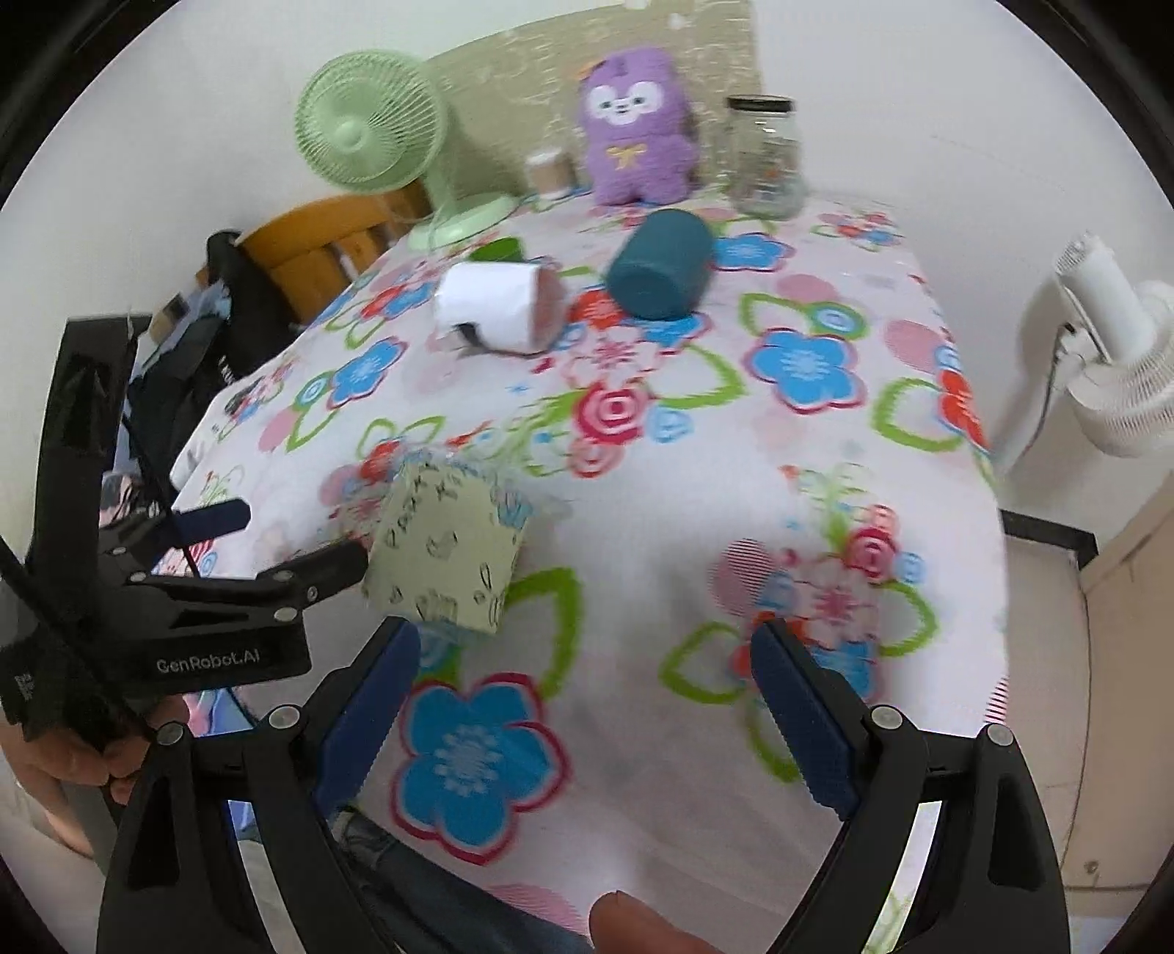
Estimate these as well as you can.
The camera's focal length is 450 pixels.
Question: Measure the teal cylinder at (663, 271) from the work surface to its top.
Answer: 54 millimetres

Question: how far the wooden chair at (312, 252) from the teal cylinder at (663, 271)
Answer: 906 millimetres

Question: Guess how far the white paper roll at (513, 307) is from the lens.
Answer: 280 millimetres

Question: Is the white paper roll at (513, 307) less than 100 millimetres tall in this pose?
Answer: Yes

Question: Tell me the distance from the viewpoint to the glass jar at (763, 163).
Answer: 342 millimetres

